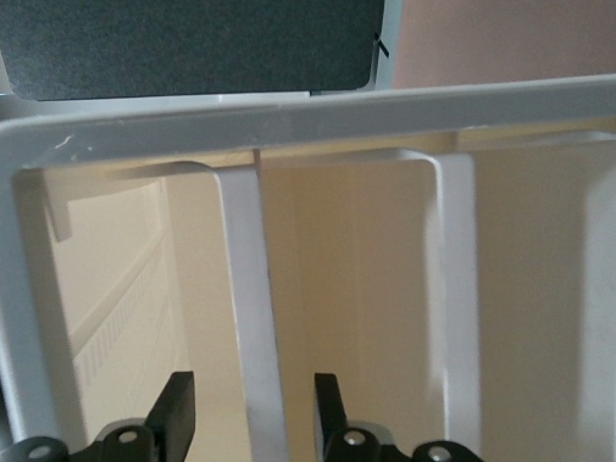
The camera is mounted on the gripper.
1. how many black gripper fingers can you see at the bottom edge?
there are two black gripper fingers.
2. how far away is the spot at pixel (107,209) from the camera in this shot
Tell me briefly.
Around 20.6cm.
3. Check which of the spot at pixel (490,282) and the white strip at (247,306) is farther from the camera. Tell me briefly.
The spot at pixel (490,282) is the farther one.
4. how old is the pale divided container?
can't tell from the photo
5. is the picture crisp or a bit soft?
a bit soft
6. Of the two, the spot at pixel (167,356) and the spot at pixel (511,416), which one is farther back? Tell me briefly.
I think the spot at pixel (167,356).
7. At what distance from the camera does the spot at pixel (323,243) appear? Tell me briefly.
It's 22.8cm away.
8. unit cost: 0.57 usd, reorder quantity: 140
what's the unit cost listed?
0.57 usd
